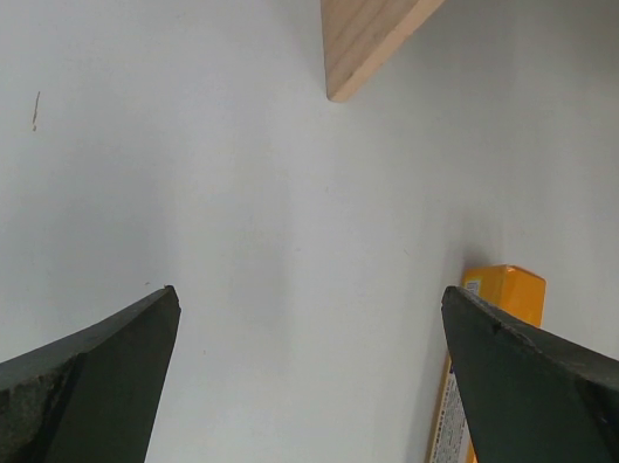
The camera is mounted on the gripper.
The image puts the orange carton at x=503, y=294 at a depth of 325 millimetres.
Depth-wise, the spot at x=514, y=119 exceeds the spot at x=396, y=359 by 82 millimetres.
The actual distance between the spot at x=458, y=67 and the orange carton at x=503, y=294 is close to 207 millimetres.
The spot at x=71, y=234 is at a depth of 274 millimetres.
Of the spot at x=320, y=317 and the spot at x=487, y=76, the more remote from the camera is the spot at x=487, y=76.
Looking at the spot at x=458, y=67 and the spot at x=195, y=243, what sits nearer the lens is the spot at x=195, y=243.
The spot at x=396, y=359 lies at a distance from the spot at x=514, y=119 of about 247 millimetres.
